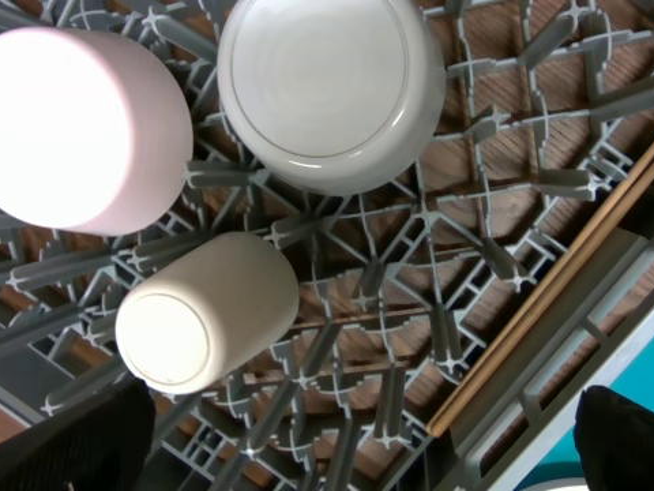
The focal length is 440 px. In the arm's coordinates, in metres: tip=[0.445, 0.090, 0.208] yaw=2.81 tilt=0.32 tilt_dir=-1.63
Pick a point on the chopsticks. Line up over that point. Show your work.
Chopsticks: pixel (570, 266)
Where the gripper would land: (391, 255)
Offset right in the picture ~ 0.111 m
Offset up in the picture ~ -0.002 m
Picture right, in the arm's axes = (cos(yaw), sin(yaw)) = (cos(2.81), sin(2.81)) = (-0.946, 0.326)
Picture up, in the arm's axes = (-sin(yaw), cos(yaw)) = (-0.326, -0.946)
Move = offset right * picture right + offset up * picture up = 0.111 * (-0.946, 0.326) + (-0.002) * (-0.326, -0.946) = (-0.104, 0.038) m
Goal = tip + move = (0.445, 0.090) + (-0.104, 0.038) = (0.341, 0.128) m
Distance to move = sqrt((-0.104)**2 + 0.038**2) = 0.111 m
Lined up before the move (within 0.02 m)? 0.111 >= 0.02, so no
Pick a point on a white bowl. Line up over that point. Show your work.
White bowl: pixel (331, 89)
Where the gripper would land: (391, 255)
Offset right in the picture ~ -0.026 m
Offset up in the picture ~ 0.089 m
Picture right, in the arm's axes = (cos(yaw), sin(yaw)) = (cos(2.81), sin(2.81)) = (-0.946, 0.326)
Picture up, in the arm's axes = (-sin(yaw), cos(yaw)) = (-0.326, -0.946)
Move = offset right * picture right + offset up * picture up = -0.026 * (-0.946, 0.326) + 0.089 * (-0.326, -0.946) = (-0.004, -0.093) m
Goal = tip + move = (0.445, 0.090) + (-0.004, -0.093) = (0.441, -0.003) m
Distance to move = sqrt((-0.004)**2 + (-0.093)**2) = 0.093 m
Lined up before the move (within 0.02 m)? 0.093 >= 0.02, so no
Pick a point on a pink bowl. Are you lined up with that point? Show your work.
Pink bowl: pixel (72, 130)
Where the gripper would land: (391, 255)
Offset right in the picture ~ -0.157 m
Offset up in the picture ~ 0.071 m
Picture right, in the arm's axes = (cos(yaw), sin(yaw)) = (cos(2.81), sin(2.81)) = (-0.946, 0.326)
Picture up, in the arm's axes = (-sin(yaw), cos(yaw)) = (-0.326, -0.946)
Move = offset right * picture right + offset up * picture up = -0.157 * (-0.946, 0.326) + 0.071 * (-0.326, -0.946) = (0.125, -0.118) m
Goal = tip + move = (0.445, 0.090) + (0.125, -0.118) = (0.570, -0.028) m
Distance to move = sqrt(0.125**2 + (-0.118)**2) = 0.172 m
Lined up (within 0.02 m)? 0.172 >= 0.02, so no
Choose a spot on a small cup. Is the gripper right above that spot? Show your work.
Small cup: pixel (206, 328)
Where the gripper would land: (391, 255)
Offset right in the picture ~ -0.080 m
Offset up in the picture ~ -0.018 m
Picture right, in the arm's axes = (cos(yaw), sin(yaw)) = (cos(2.81), sin(2.81)) = (-0.946, 0.326)
Picture up, in the arm's axes = (-sin(yaw), cos(yaw)) = (-0.326, -0.946)
Move = offset right * picture right + offset up * picture up = -0.080 * (-0.946, 0.326) + (-0.018) * (-0.326, -0.946) = (0.082, -0.009) m
Goal = tip + move = (0.445, 0.090) + (0.082, -0.009) = (0.527, 0.081) m
Distance to move = sqrt(0.082**2 + (-0.009)**2) = 0.082 m
Lined up (within 0.02 m)? 0.082 >= 0.02, so no
